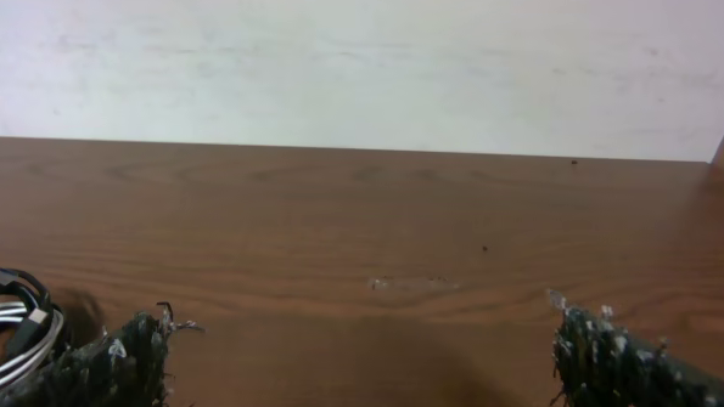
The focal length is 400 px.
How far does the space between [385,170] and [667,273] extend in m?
0.338

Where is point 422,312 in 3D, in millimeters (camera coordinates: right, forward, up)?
(51, 333, -92)

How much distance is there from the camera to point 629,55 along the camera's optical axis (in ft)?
1.825

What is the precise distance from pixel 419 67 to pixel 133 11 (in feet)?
1.301

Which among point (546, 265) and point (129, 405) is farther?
point (546, 265)

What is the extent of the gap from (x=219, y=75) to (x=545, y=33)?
458 millimetres

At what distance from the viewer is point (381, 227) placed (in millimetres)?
440

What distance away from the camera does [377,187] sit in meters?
0.518

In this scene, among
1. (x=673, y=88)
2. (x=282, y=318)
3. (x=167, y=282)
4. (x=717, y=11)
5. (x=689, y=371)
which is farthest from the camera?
(x=673, y=88)

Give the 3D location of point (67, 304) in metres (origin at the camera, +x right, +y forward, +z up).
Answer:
(-0.244, 0.317, -0.084)

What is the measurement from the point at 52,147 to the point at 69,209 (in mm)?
212

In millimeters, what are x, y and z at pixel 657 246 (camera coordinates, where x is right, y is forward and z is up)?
(323, 436, -47)

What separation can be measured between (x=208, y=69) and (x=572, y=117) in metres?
0.541

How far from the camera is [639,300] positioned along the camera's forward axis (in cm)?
35.9

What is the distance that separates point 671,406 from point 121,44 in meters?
0.666

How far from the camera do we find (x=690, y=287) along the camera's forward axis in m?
0.378

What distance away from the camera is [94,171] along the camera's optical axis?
0.520 meters

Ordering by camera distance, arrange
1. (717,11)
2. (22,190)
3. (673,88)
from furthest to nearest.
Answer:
(673,88) > (717,11) > (22,190)

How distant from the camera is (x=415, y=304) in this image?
1.119 feet

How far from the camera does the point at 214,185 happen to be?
50.3 centimetres

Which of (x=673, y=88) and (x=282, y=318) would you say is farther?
(x=673, y=88)

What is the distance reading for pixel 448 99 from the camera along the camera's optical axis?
0.585 m
